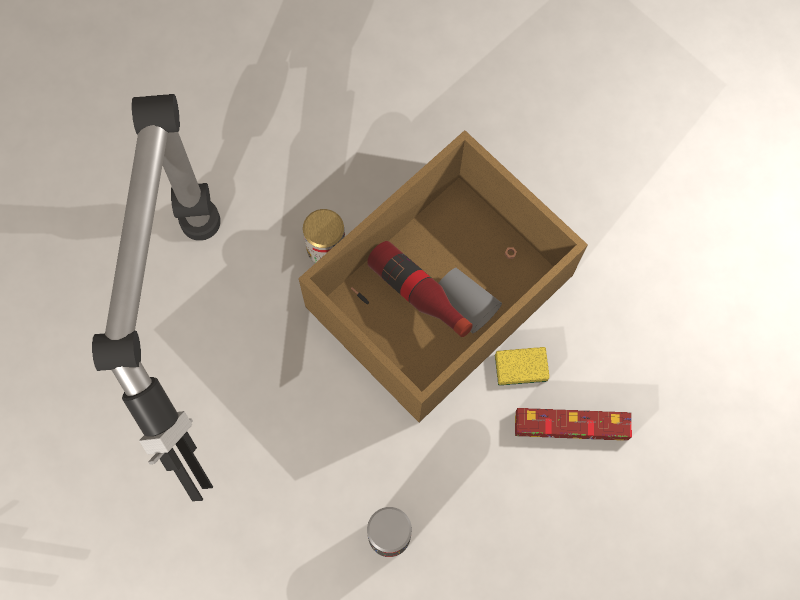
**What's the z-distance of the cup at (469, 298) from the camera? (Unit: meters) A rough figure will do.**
From the look of it, the cup at (469, 298) is 2.0 m from the camera.

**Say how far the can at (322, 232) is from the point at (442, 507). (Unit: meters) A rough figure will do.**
A string stretched from the can at (322, 232) to the point at (442, 507) would measure 0.5 m.

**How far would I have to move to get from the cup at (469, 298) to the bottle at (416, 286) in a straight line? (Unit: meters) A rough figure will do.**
Between the cup at (469, 298) and the bottle at (416, 286), the distance is 0.1 m.

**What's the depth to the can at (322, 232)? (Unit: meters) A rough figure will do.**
The z-distance from the camera to the can at (322, 232) is 2.0 m.

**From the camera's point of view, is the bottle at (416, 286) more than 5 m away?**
No.

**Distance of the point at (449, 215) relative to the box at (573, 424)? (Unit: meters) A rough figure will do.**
The distance separating the box at (573, 424) and the point at (449, 215) is roughly 0.5 m.

